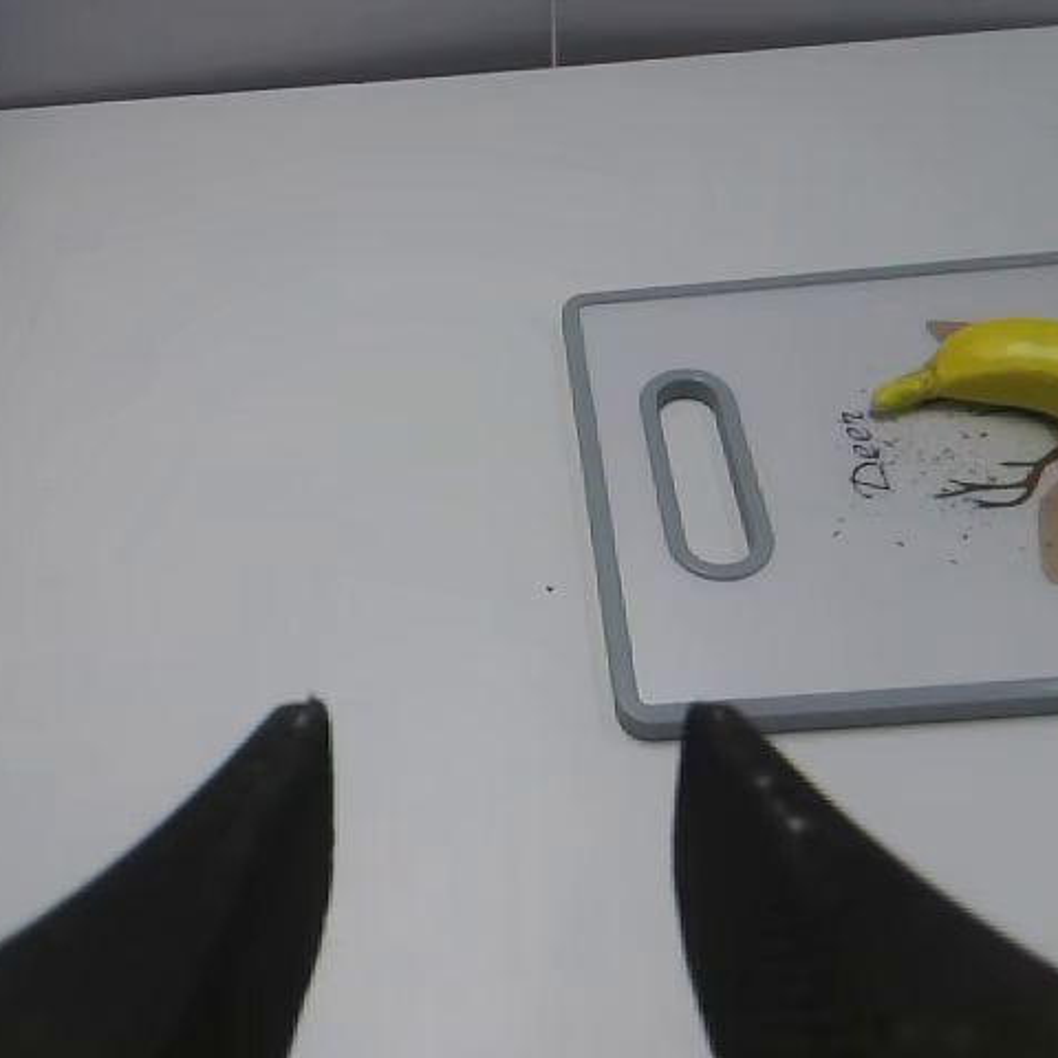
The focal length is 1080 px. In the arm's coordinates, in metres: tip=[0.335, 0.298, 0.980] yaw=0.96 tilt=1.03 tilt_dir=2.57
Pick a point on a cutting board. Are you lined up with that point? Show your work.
Cutting board: pixel (622, 552)
Spot straight below the gripper: below the image
Gap right in the image: about 0.036 m
Gap up in the image: about 0.193 m
Image right, in the arm's axes = (cos(yaw), sin(yaw)) = (cos(0.96), sin(0.96)) = (0.574, 0.819)
Image up, in the arm's axes = (-sin(yaw), cos(yaw)) = (-0.819, 0.574)
Move = gap right * image right + gap up * image up = 0.036 * (0.574, 0.819) + 0.193 * (-0.819, 0.574) = (-0.137, 0.140) m
Goal = tip + move = (0.335, 0.298) + (-0.137, 0.140) = (0.198, 0.438) m
Distance to move = sqrt((-0.137)^2 + 0.140^2) = 0.196 m
Lined up (within 0.02 m)? 0.196 >= 0.02, so no
